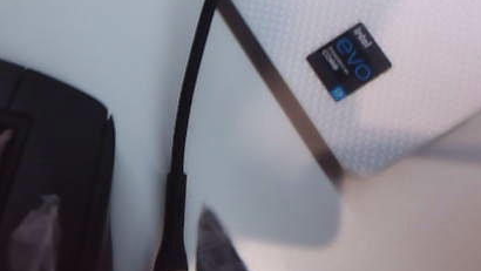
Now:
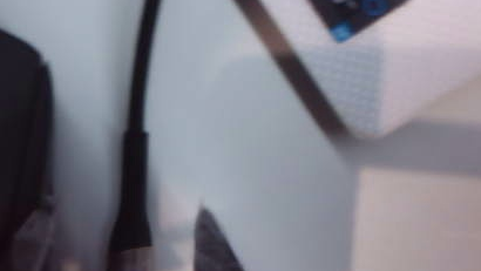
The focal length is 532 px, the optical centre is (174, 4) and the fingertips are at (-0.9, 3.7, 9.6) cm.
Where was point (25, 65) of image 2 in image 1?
[96, 118]
